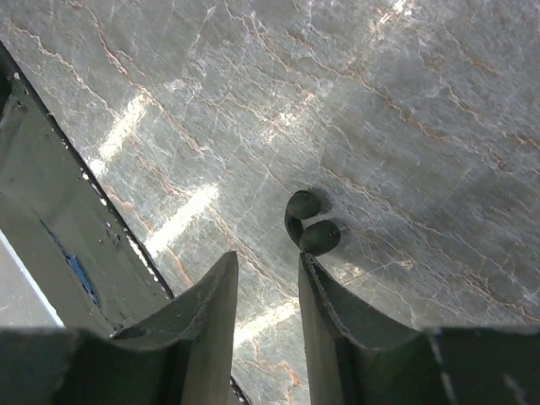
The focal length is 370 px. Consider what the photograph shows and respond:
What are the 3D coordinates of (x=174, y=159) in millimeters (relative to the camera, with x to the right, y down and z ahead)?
(-47, -21, 184)

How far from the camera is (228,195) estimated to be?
0.174 m

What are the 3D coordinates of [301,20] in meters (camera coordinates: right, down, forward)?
(0.012, -0.067, 0.137)

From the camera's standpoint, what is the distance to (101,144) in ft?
0.678

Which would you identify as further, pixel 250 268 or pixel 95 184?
pixel 95 184

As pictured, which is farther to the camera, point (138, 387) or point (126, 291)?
point (126, 291)

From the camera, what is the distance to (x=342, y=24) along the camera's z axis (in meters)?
0.130

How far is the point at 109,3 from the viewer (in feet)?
0.583

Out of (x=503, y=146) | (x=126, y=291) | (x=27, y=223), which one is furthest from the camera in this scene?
(x=27, y=223)

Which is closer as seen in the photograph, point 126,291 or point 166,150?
point 166,150

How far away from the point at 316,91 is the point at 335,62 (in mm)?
12

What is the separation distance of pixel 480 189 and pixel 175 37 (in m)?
0.139

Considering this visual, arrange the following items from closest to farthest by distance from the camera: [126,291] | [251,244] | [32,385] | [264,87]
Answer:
[32,385]
[264,87]
[251,244]
[126,291]

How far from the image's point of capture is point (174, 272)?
206 millimetres

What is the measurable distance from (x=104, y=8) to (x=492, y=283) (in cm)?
20.7

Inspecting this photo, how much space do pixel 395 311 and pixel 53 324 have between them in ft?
0.865

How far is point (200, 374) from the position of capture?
0.229 feet

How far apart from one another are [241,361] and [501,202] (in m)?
0.150

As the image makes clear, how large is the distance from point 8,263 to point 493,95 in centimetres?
34.0

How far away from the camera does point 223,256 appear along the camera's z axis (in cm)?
14.1

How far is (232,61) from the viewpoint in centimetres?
15.5

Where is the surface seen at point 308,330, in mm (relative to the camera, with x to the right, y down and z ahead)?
(12, 39, 111)

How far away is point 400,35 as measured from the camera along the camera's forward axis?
12.3cm
